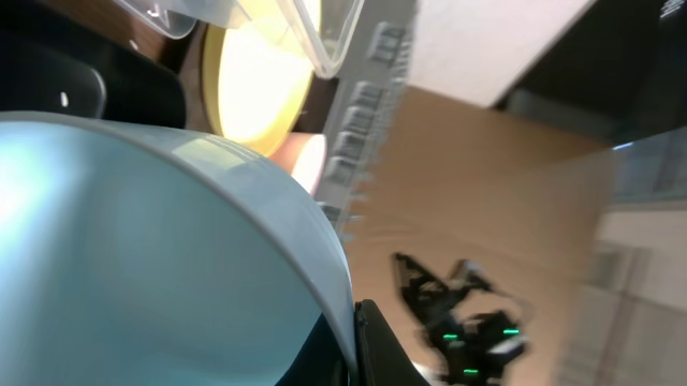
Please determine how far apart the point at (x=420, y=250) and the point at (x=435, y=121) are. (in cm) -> about 41.8 centimetres
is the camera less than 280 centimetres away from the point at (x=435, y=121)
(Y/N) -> Y
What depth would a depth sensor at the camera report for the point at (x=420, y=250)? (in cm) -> about 110.6 centimetres
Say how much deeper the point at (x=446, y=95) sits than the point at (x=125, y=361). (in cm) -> about 101.8 centimetres
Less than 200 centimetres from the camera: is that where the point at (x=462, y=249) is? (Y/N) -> Y
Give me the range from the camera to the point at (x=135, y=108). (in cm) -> about 18.1 centimetres
